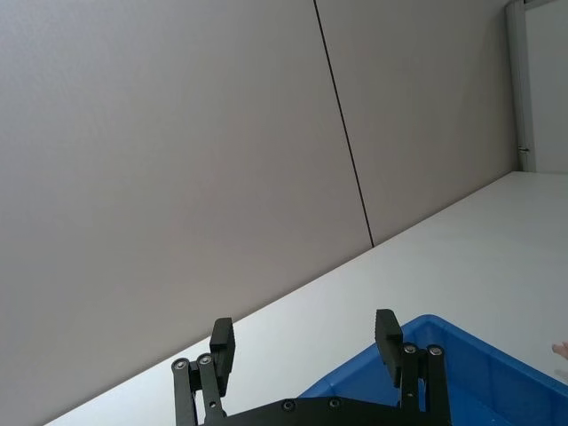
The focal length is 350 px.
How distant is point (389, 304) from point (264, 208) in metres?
0.233

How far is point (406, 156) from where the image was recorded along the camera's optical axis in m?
0.666

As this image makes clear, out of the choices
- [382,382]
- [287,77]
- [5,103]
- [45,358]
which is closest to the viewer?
[382,382]

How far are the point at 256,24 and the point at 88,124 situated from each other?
0.886ft

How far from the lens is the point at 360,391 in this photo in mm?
304

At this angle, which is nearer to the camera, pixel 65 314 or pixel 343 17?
pixel 65 314

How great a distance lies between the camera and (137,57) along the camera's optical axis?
444 millimetres

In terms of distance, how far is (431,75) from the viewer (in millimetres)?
660

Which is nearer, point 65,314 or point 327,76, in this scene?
point 65,314

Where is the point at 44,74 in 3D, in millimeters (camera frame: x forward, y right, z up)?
(404, -281, 156)

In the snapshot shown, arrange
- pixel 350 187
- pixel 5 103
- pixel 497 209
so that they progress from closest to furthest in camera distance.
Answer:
pixel 5 103 < pixel 350 187 < pixel 497 209

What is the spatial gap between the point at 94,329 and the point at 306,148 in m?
0.401

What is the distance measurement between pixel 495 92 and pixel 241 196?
0.604 m

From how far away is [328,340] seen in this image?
1.486 feet

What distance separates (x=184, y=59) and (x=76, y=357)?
0.420 meters

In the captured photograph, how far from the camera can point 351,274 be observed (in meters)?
0.586

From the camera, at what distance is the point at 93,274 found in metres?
0.451

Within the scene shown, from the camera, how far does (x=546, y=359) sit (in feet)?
1.115

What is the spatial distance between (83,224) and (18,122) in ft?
0.449

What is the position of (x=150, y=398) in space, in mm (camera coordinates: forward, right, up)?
(438, -171, -242)

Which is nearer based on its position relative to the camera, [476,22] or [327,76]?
[327,76]

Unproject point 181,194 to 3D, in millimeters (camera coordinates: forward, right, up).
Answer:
(490, -146, 18)

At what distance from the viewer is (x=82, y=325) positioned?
453 mm
